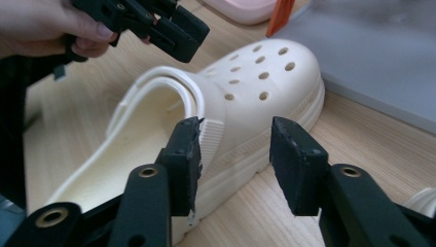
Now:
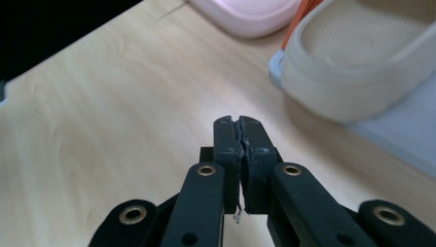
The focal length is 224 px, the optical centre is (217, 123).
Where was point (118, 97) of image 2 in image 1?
[151, 68]
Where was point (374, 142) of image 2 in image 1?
[335, 81]
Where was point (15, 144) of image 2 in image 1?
[75, 101]
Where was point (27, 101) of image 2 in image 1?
[82, 75]
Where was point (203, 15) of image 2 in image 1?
[215, 13]
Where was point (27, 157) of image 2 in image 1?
[84, 108]
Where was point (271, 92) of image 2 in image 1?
hidden
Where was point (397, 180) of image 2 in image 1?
[347, 102]
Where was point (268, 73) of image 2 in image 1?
hidden
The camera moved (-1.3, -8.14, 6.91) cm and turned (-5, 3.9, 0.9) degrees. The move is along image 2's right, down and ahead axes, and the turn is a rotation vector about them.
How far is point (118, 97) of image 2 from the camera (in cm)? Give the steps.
Match in image 1: (151, 68)
Lens distortion: small
Corrected for the turn = (151, 68) rotated by (5, -3.9, -0.9) degrees = (131, 46)
Parallax in y = 46 - 97 = -51 px
Pixels from centre = 46 - 123 = -77 px
Depth = (focal length × move down - pixels from centre × move ahead) / parallax = (224 × (-8.14) - (-77) × 6.91) / (-51) = (-1823.36 - (-532.07)) / (-51) = -1291.29 / (-51) = 25.3 cm
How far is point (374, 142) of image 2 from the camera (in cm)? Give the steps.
Match in image 1: (335, 81)
Lens distortion: small
Corrected for the turn = (335, 81) rotated by (5, -3.9, -0.9) degrees = (318, 60)
Parallax in y = 60 - 142 = -82 px
Pixels from centre = 60 - 123 = -63 px
Depth = (focal length × move down - pixels from centre × move ahead) / parallax = (224 × (-8.14) - (-63) × 6.91) / (-82) = (-1823.36 - (-435.33)) / (-82) = -1388.03 / (-82) = 16.9 cm
